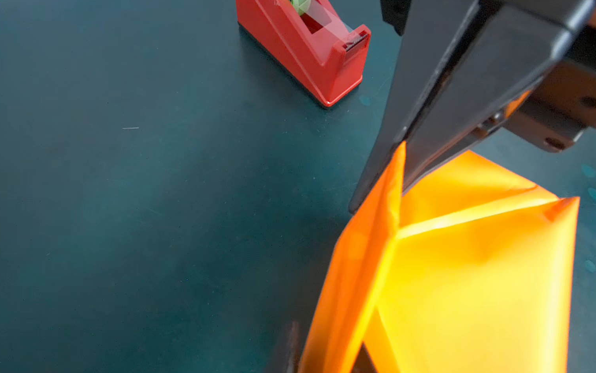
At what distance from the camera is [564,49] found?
71mm

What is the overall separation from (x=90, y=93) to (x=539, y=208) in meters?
0.355

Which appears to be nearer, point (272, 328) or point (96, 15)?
point (272, 328)

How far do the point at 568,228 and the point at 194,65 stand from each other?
324 millimetres

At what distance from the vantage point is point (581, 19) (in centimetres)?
7.0

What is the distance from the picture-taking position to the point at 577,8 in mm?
69

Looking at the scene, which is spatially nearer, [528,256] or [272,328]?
[528,256]

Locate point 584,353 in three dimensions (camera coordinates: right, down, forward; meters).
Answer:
(0.260, 0.142, 0.221)

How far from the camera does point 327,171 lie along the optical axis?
0.262 m

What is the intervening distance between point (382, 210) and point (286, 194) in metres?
0.173

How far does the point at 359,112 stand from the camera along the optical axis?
29.1 centimetres

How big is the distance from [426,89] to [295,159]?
0.596 ft

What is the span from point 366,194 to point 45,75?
1.097 feet

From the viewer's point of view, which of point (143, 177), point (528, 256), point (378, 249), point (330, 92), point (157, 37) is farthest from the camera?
point (157, 37)

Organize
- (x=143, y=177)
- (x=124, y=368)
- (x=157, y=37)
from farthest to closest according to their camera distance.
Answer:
(x=157, y=37), (x=143, y=177), (x=124, y=368)

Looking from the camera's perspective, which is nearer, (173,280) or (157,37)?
(173,280)

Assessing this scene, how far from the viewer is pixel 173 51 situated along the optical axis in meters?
0.298

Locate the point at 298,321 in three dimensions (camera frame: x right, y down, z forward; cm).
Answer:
(0.1, 10.1, 21.3)

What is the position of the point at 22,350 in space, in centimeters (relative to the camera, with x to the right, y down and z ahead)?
(-18.7, 10.5, 19.5)

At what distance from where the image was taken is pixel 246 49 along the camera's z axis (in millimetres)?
308

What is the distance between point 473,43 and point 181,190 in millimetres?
232

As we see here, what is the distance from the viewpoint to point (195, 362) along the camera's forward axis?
0.199 meters

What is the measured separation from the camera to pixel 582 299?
0.238 meters
